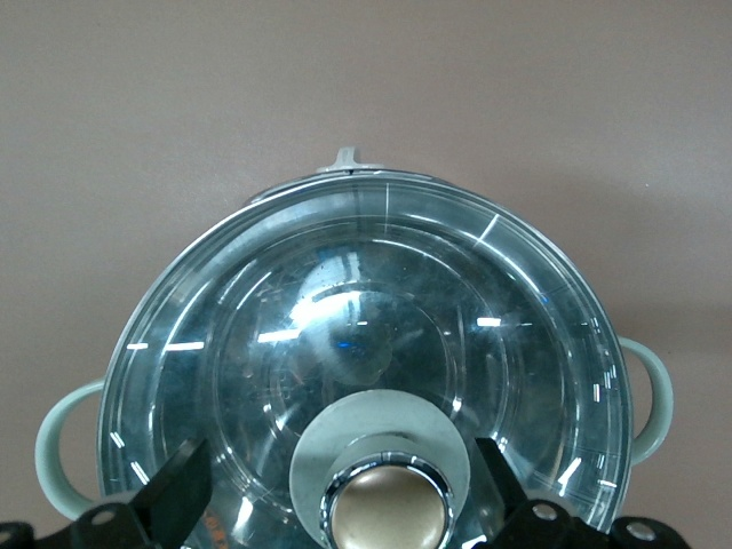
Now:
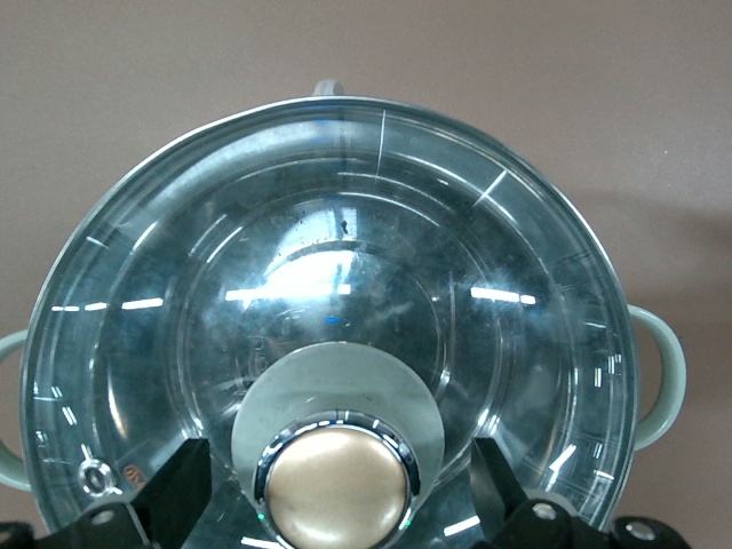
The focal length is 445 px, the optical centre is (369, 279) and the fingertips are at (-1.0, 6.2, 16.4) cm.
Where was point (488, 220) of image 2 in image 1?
[485, 259]
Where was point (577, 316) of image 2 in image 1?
[570, 338]
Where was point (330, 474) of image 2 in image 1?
[382, 506]
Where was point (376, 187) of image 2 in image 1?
[386, 233]
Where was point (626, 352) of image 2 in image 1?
[618, 368]
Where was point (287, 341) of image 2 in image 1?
[312, 376]
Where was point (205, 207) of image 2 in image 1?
[244, 266]
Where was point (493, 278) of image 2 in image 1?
[495, 308]
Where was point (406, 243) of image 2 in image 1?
[416, 281]
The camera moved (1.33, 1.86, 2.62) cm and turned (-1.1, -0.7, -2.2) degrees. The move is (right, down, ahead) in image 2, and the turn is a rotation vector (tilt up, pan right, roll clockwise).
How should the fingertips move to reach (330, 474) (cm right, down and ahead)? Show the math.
Same point in image 1: (382, 506)
Lens distortion: small
Without the rotation = (382, 506) rotated by (1.1, 0.7, 2.2) degrees = (379, 496)
Parallax in x = 379 - 330 = 49 px
Pixels from centre = 379 - 369 = 10 px
Depth = (focal length · move right - pixels from centre · move ahead) / parallax = (445 · 1.33 - 10 · 2.62) / 49 = (591.85 - 26.2) / 49 = 565.65 / 49 = 11.5 cm
Right of the camera = (x - centre x) · depth / focal length = (330 - 369) · 11.5 / 445 = -1.0 cm
Down from the camera = (y - centre y) · depth / focal length = (474 - 279) · 11.5 / 445 = 5.0 cm
From the fingertips = (right, down, depth) - fingertips = (-1.0, 5.0, 11.5) - (-1.0, 6.2, 16.4) = (0.0, -1.2, -4.9) cm
Between the fingers? maybe
